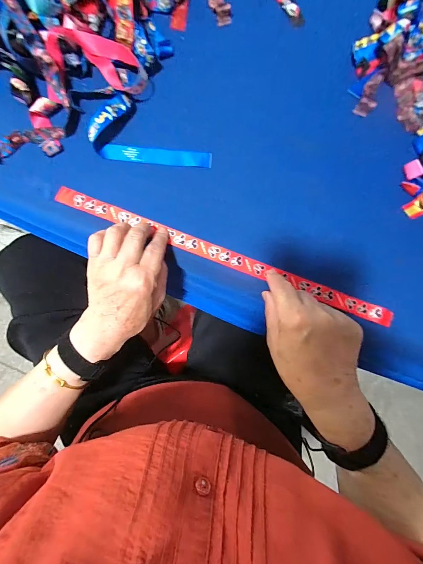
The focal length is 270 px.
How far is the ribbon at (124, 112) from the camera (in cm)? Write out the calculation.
Endpoints: (108, 99), (208, 168)
Actual span ≈ 15.5 cm
Apparent span = √((208 − 108)² + (168 − 99)²) = 121 px
Depth = focal length × actual span ÷ apparent span = 270 × 15.5 ÷ 121 = 34.6 cm
